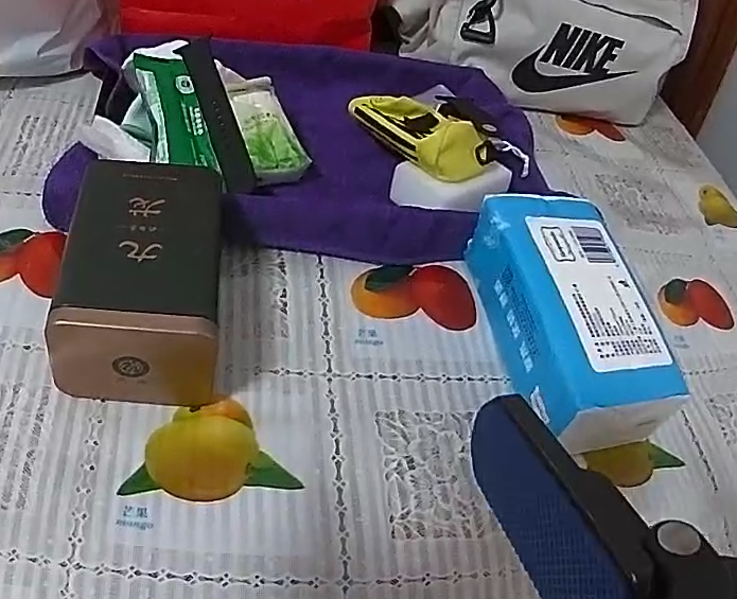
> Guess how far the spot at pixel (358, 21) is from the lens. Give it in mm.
535
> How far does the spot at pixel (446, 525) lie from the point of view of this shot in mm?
317
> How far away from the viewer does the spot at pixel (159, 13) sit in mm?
497
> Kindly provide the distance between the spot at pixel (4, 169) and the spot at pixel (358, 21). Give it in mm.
324
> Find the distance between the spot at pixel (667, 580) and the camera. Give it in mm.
73
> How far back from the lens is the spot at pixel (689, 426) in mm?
401
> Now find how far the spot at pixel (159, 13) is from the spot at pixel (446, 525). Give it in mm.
455
